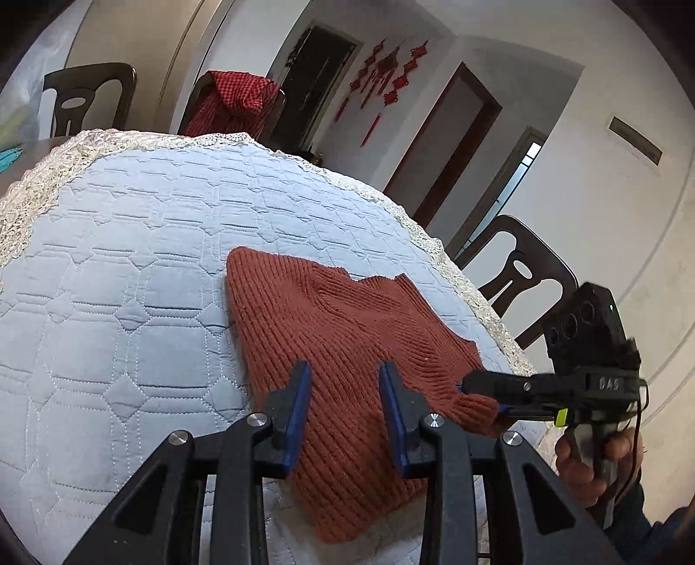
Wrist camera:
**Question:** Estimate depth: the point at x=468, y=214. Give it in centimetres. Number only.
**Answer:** 268.8

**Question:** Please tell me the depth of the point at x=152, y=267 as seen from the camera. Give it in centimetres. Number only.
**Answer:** 17.3

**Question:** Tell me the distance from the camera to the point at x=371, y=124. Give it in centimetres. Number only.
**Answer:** 230.2

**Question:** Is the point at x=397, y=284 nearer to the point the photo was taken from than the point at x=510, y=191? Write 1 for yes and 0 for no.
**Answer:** 1

